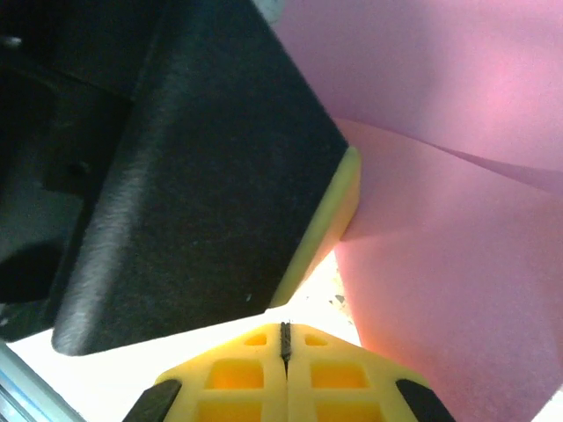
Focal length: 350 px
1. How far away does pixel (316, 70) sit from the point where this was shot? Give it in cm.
Close to 9.6 cm.
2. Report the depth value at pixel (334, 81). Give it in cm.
It's about 9.4 cm away.
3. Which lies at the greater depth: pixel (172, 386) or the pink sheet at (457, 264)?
The pink sheet at (457, 264) sits farther back.
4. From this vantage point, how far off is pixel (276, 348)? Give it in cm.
Approximately 7.5 cm.
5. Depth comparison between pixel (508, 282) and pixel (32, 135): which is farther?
That's pixel (508, 282).
